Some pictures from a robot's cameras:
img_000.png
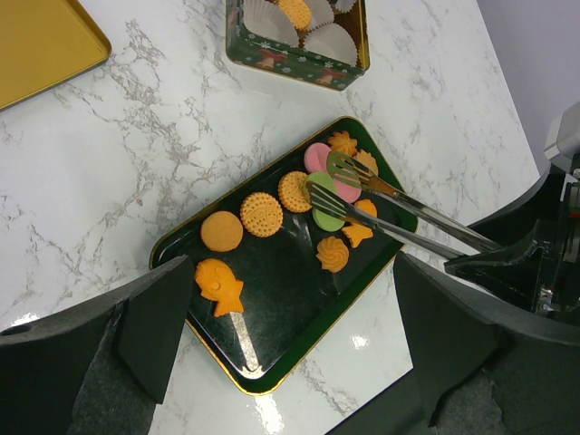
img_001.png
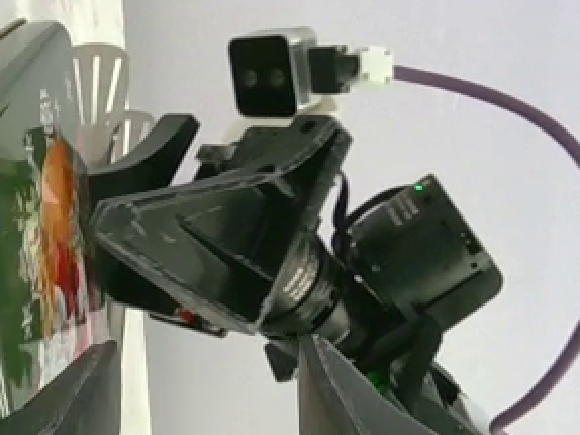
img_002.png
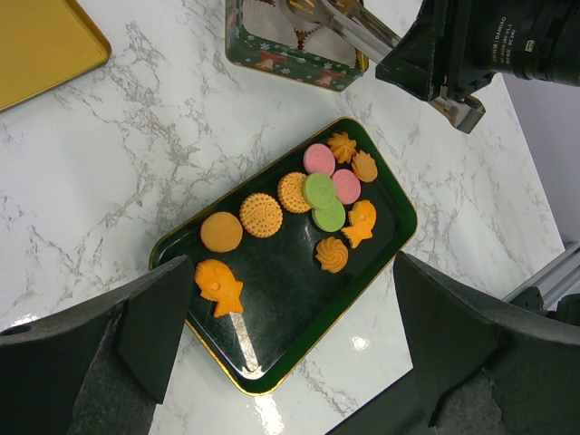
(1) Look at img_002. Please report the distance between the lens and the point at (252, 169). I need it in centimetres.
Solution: The z-distance from the camera to the point at (252, 169) is 40.0 cm.
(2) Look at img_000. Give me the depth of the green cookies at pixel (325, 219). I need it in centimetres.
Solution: The scene depth at the green cookies at pixel (325, 219) is 41.8 cm.
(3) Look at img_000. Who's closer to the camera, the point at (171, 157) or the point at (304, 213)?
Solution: The point at (171, 157) and the point at (304, 213) differ in depth, and the closer of them is the point at (171, 157).
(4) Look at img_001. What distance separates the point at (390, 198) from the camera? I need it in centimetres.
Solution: Relative to the camera, the point at (390, 198) sits at a depth of 41.7 cm.
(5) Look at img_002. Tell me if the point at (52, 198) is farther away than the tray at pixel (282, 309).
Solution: nope
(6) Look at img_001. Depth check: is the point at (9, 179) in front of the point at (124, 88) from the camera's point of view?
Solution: yep
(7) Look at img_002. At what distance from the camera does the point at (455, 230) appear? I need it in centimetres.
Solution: The z-distance from the camera to the point at (455, 230) is 54.8 cm.
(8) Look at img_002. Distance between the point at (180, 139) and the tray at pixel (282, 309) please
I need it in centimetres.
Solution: The straight-line distance between the point at (180, 139) and the tray at pixel (282, 309) is 20.9 cm.
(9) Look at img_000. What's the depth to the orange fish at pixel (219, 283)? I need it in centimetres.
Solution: The estimated depth of the orange fish at pixel (219, 283) from the camera is 33.8 cm.
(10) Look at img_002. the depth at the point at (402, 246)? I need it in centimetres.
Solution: The point at (402, 246) appears at a camera distance of 45.7 cm.
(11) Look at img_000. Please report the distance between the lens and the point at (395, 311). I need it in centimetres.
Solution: The point at (395, 311) is at a depth of 46.1 cm.
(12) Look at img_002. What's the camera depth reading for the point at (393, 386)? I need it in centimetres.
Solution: The depth of the point at (393, 386) is 43.8 cm.
